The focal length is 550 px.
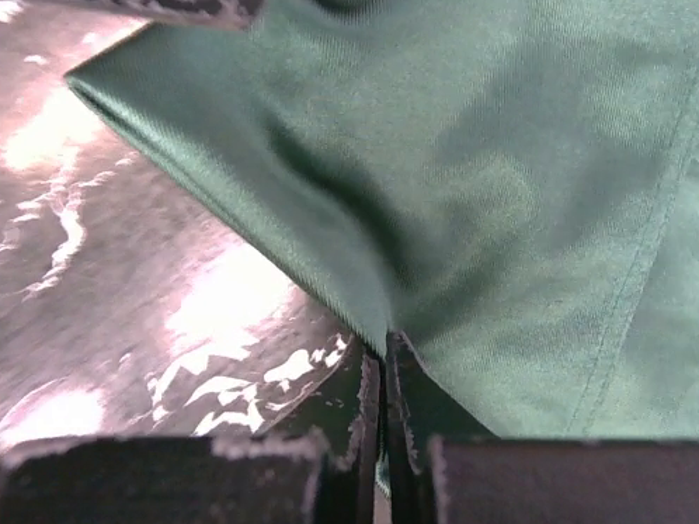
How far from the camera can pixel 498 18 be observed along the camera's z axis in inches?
5.15

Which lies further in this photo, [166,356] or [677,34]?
[166,356]

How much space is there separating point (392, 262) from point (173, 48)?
7.5 centimetres

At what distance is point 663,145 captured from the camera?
139 millimetres

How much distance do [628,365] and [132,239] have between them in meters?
0.146

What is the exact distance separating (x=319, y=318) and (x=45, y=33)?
0.100 m

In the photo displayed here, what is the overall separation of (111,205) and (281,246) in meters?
0.053

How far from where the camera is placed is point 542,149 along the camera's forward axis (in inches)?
5.50

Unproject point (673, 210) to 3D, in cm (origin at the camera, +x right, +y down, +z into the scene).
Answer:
(8.9, -1.4, 14.4)

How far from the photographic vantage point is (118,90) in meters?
0.135

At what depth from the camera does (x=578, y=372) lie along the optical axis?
0.155 m

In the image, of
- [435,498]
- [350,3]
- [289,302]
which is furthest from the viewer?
[289,302]

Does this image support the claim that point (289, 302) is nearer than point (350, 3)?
No

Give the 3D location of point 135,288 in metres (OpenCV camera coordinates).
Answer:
(-0.060, 0.008, 0.159)

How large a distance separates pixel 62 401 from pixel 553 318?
0.483 ft

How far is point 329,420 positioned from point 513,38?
0.102 meters

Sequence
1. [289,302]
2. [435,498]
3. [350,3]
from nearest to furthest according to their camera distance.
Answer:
[435,498] → [350,3] → [289,302]

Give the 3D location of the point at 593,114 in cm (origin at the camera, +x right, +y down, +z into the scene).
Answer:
(6.3, -3.8, 13.7)

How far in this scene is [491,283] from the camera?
0.490 feet

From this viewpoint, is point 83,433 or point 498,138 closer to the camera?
point 498,138

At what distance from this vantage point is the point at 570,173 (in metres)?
0.141

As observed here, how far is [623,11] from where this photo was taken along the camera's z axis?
13.0cm

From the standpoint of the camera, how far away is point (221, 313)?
6.35 inches
